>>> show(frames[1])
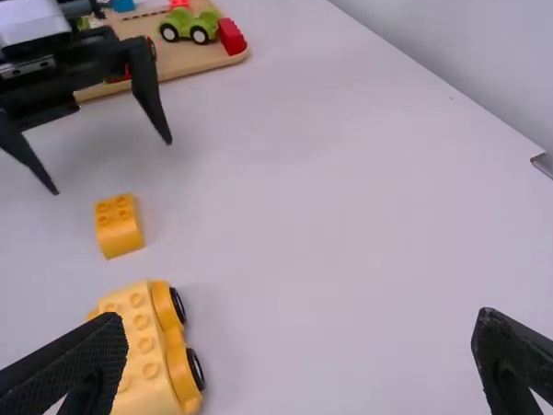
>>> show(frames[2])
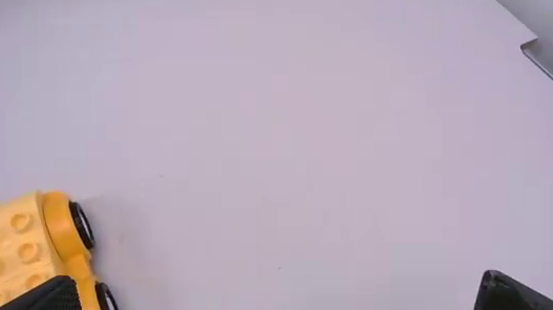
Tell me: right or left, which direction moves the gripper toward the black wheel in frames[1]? left
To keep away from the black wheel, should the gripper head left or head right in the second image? right
